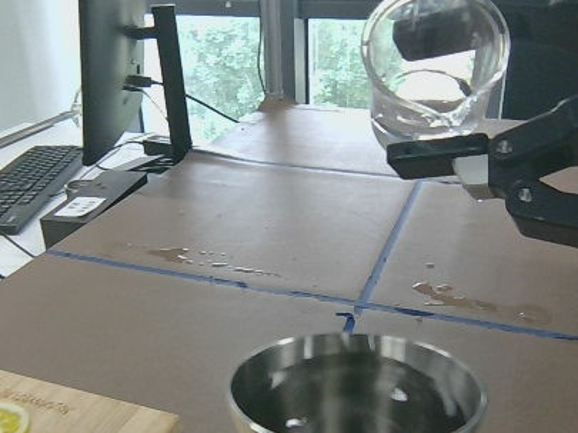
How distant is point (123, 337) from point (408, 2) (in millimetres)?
492

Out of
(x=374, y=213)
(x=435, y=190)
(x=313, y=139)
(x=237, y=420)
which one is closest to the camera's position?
(x=237, y=420)

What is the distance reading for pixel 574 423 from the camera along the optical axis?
51.9 cm

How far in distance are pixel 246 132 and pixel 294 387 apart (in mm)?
1160

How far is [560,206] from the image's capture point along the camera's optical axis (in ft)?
0.717

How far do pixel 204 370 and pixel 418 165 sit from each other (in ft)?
1.289

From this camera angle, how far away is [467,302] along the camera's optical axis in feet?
2.286

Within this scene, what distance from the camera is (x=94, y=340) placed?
0.638m

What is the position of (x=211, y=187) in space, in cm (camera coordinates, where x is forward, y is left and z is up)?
(102.1, 11.7, 4.3)

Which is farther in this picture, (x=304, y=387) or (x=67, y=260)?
(x=67, y=260)

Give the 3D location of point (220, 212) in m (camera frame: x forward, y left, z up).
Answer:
(0.932, 0.096, 0.006)

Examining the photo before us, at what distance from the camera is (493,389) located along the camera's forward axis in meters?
0.561

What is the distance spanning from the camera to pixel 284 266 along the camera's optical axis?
77.9 centimetres

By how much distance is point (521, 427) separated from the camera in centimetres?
51.5

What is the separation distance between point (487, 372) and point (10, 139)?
4.413 feet

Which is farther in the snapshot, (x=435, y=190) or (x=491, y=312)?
(x=435, y=190)

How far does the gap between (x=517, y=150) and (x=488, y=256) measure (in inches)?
23.40

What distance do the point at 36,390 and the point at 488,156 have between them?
44.5 centimetres

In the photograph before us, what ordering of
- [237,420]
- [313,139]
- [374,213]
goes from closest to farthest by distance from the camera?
[237,420] < [374,213] < [313,139]

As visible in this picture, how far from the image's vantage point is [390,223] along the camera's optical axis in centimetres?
88.9

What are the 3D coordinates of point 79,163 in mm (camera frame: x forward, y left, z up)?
(1377, 429, 107)

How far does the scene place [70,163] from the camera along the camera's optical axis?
1.373 meters

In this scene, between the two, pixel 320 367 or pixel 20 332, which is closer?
pixel 320 367
